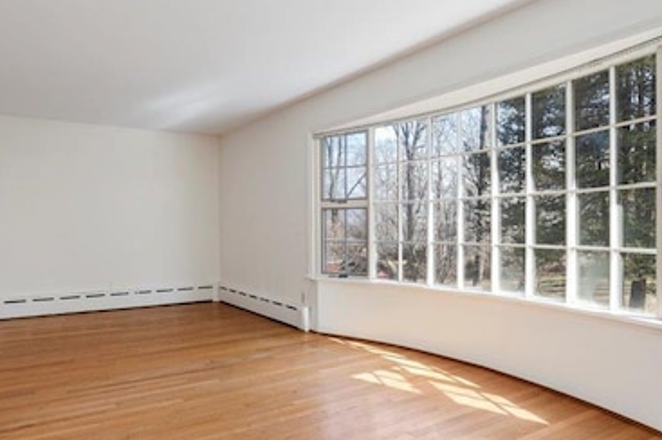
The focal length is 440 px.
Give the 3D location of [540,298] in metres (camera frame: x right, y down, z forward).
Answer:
(1.60, 0.62, 3.74)

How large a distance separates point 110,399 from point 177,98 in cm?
347

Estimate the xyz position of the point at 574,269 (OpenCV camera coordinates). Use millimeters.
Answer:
(1751, 373, 3556)

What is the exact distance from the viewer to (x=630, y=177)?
3.24 m

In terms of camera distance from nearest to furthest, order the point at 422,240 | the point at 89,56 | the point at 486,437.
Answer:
1. the point at 486,437
2. the point at 89,56
3. the point at 422,240

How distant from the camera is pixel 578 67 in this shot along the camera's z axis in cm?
341

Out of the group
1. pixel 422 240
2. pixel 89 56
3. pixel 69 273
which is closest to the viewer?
pixel 89 56

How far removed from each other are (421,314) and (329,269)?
1253 millimetres

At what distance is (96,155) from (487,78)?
5383 millimetres

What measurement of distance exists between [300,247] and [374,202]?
114 cm

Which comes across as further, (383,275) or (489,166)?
(383,275)

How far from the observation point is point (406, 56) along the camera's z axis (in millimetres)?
4248

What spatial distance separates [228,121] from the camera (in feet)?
21.0

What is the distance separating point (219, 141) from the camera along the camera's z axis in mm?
7382

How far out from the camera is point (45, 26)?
3144 millimetres

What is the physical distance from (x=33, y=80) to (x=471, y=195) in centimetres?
454

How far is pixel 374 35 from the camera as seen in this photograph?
368 centimetres

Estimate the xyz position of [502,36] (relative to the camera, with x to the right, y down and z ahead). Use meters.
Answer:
(1.23, -1.36, 3.56)

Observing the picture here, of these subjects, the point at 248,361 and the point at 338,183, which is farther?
the point at 338,183

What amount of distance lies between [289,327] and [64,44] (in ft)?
12.8

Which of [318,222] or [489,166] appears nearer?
[489,166]

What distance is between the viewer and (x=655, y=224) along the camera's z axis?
3077 mm

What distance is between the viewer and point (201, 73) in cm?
431
